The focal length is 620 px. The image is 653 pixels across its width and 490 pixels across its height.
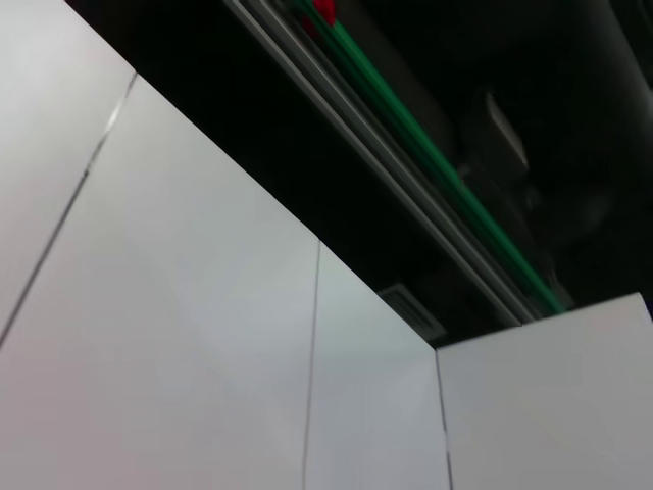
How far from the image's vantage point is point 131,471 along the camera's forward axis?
586mm

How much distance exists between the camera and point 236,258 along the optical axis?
866mm

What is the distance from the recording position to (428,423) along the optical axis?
3.651 feet

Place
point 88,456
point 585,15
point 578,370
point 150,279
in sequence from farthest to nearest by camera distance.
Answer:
point 585,15
point 578,370
point 150,279
point 88,456

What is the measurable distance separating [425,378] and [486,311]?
7.360 ft

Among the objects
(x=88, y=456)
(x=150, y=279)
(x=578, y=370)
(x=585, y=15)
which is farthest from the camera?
(x=585, y=15)

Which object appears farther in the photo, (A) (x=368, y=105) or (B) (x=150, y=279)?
(A) (x=368, y=105)

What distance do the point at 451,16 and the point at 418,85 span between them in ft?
1.04

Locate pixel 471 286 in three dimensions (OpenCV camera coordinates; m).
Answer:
(0.742, 0.188, 3.038)

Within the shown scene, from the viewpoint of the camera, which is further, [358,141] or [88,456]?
[358,141]

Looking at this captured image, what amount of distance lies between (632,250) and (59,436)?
10.680 feet

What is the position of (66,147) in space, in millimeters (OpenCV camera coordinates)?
(-283, -113, 703)

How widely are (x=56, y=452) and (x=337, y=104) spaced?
6.959ft

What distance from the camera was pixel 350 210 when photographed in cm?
289.9

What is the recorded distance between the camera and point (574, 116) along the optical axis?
9.075 ft

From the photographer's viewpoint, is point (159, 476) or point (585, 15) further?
point (585, 15)

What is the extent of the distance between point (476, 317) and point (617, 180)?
0.98 m

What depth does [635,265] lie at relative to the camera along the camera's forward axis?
3.30 m

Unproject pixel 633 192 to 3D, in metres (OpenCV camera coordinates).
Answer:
(1.487, -0.264, 2.981)

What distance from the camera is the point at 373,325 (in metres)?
1.12

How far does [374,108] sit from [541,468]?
1.87 meters

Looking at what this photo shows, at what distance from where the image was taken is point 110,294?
66.0 centimetres

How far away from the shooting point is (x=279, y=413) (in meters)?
0.79
